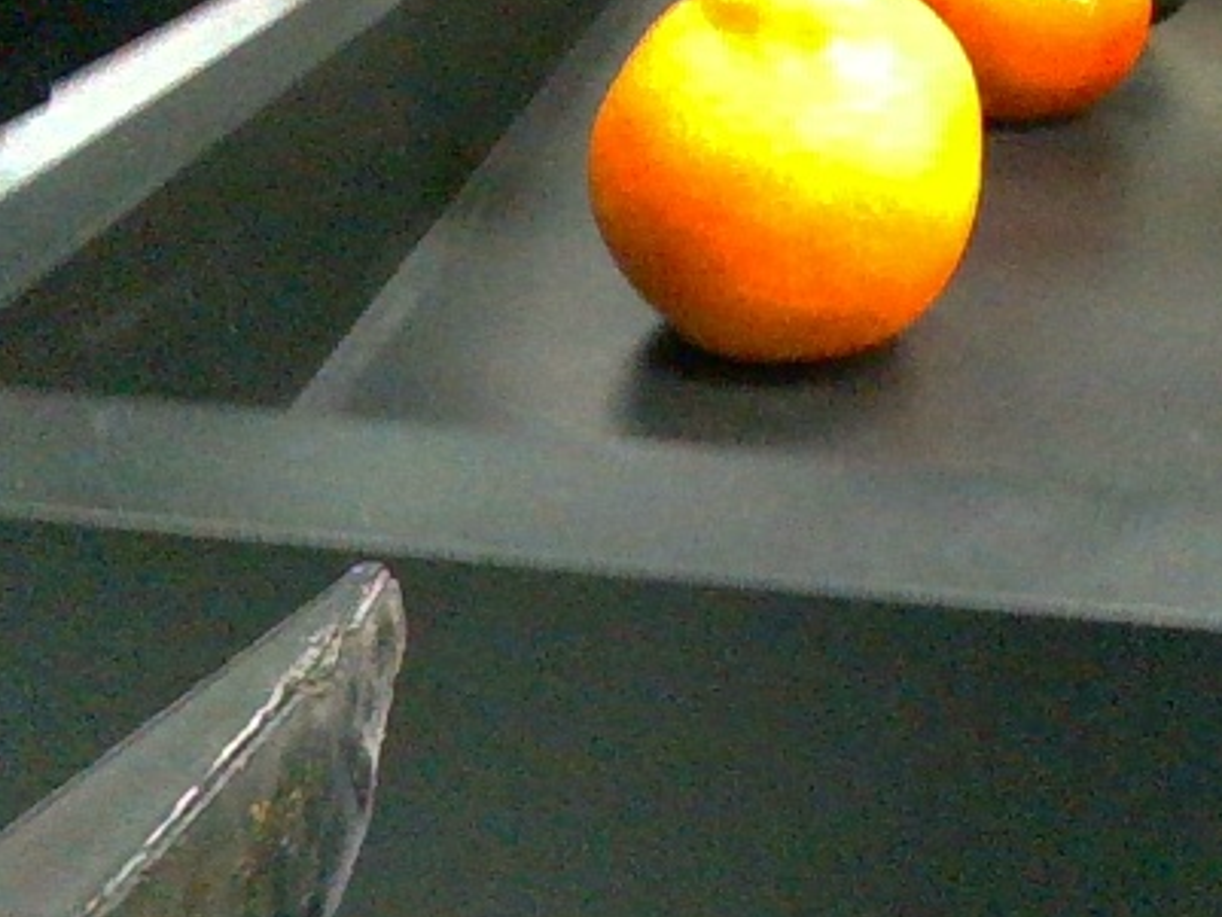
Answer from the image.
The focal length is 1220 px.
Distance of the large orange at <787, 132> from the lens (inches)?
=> 9.7
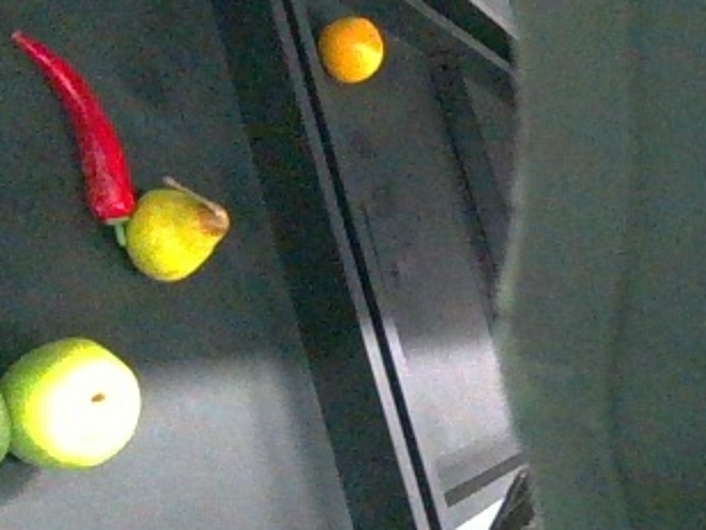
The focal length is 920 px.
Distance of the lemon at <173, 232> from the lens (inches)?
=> 26.8
